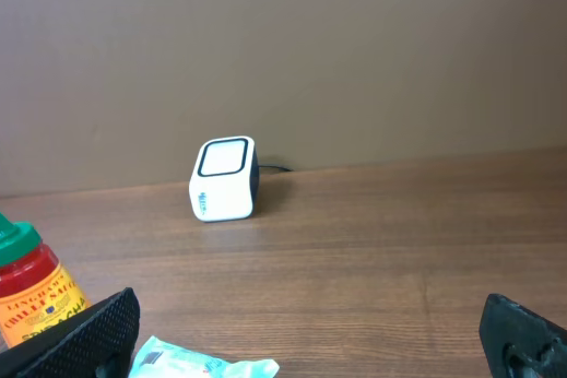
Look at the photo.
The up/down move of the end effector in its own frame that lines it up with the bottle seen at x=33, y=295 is 9.6 cm down.
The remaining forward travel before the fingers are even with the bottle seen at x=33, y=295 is 10.8 cm.
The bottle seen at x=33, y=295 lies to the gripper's left.
